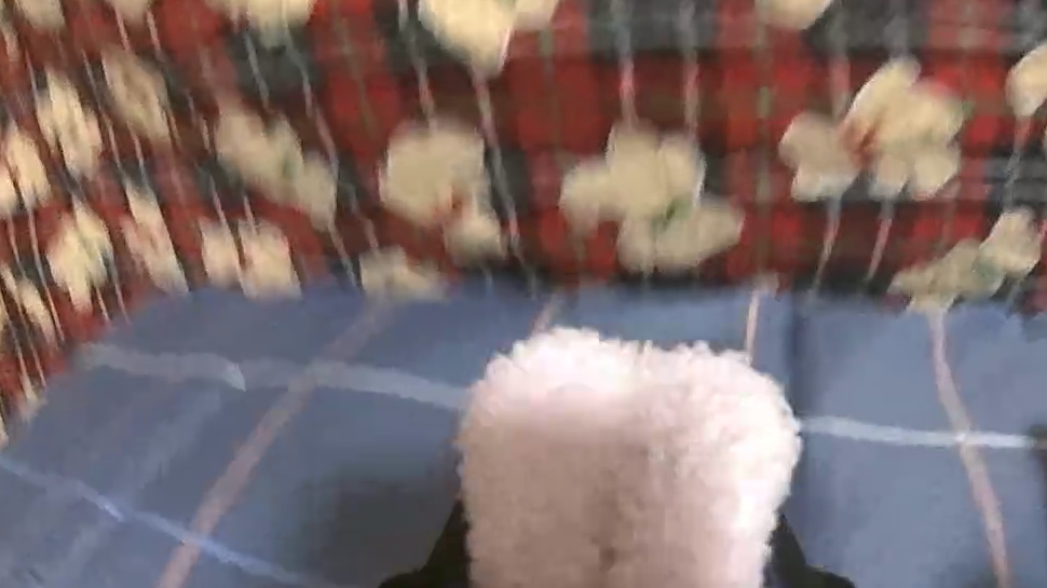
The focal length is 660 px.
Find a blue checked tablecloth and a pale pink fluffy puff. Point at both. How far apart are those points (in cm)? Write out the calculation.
Blue checked tablecloth: at (149, 477), depth ~ 21.9 cm
Pale pink fluffy puff: at (625, 542), depth ~ 10.1 cm
Gap in the image plane ~ 19.4 cm
Depth gap = 21.9 - 10.1 = 11.8 cm
Total distance = sqrt(gap in the image plane**2 + depth gap**2) = sqrt(19.4**2 + 11.8**2) = 22.7 cm
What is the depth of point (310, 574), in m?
0.186
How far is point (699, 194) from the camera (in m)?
0.275
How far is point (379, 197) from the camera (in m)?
0.303
